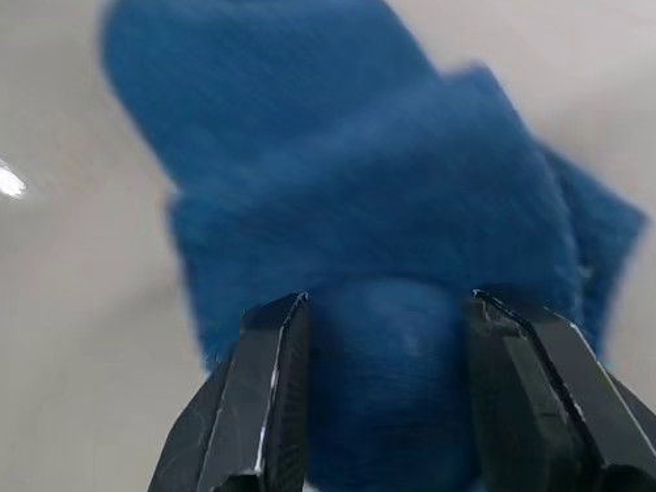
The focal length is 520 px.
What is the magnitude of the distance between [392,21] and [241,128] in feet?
0.16

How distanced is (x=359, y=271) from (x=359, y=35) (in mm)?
60

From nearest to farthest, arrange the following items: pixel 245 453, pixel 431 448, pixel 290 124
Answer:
pixel 245 453 < pixel 431 448 < pixel 290 124

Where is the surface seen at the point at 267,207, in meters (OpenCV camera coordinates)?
(-0.012, -0.007, 0.100)

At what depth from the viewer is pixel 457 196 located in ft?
0.31

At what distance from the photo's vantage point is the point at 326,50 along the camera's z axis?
11.9 centimetres

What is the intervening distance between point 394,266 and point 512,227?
0.02m

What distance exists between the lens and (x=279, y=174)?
10.2 cm

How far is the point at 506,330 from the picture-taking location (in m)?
0.07

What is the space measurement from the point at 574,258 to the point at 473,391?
3.1cm

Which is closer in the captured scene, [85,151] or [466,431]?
[466,431]

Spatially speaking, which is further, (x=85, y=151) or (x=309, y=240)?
(x=85, y=151)

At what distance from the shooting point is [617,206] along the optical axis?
0.320ft

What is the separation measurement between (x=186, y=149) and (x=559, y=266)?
0.08 meters

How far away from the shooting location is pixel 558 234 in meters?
0.09

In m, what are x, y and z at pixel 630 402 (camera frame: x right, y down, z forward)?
(0.037, 0.019, 0.061)

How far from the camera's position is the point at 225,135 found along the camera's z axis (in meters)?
0.11

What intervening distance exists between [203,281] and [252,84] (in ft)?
0.15

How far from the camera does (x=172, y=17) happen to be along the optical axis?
11.7cm

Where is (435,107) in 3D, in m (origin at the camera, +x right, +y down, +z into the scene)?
(0.021, -0.027, 0.100)

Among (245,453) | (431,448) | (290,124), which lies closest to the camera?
(245,453)

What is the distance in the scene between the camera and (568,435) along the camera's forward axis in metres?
0.06

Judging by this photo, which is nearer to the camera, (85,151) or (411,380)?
(411,380)
